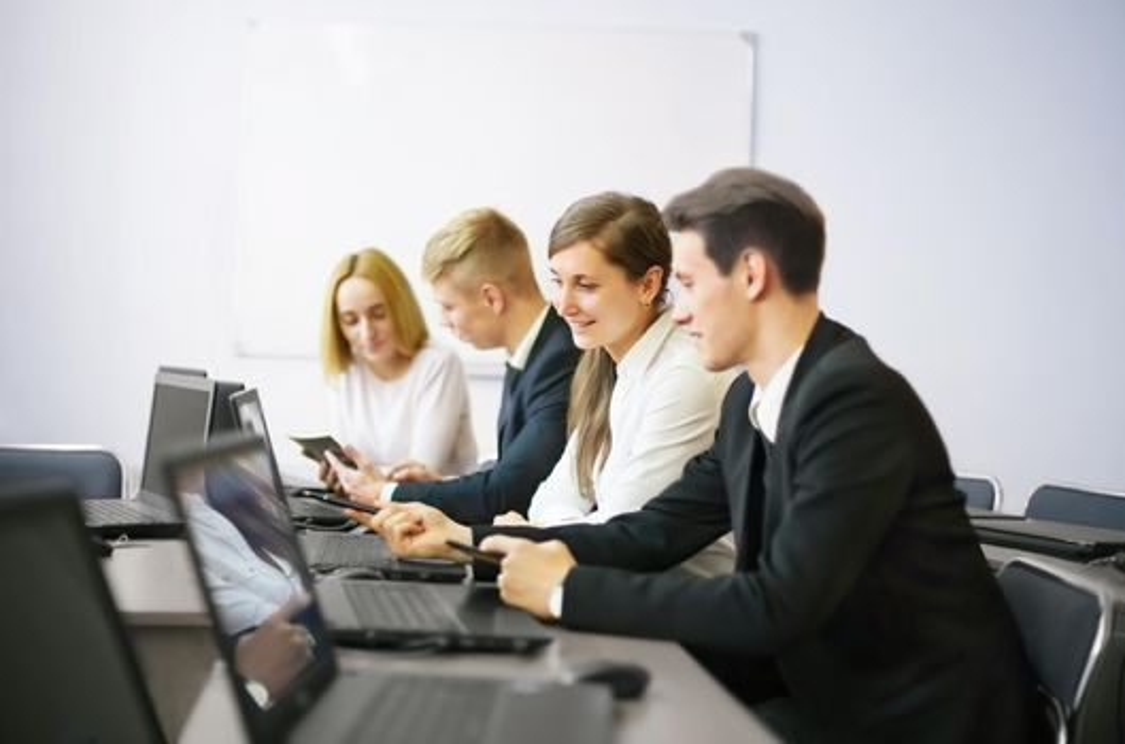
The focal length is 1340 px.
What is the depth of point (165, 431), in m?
2.725
